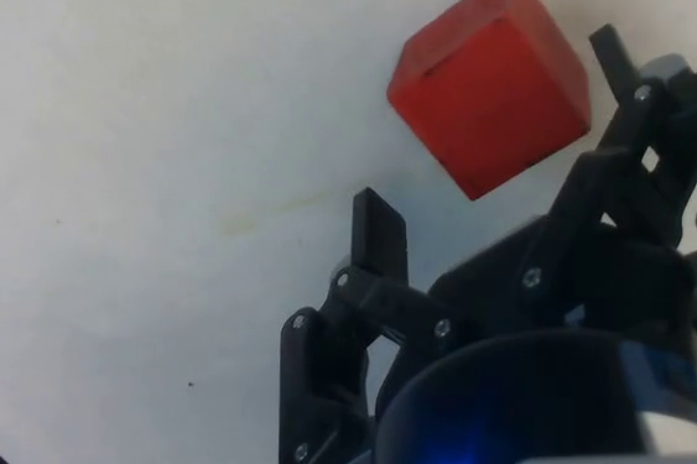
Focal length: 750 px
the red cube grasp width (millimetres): 63
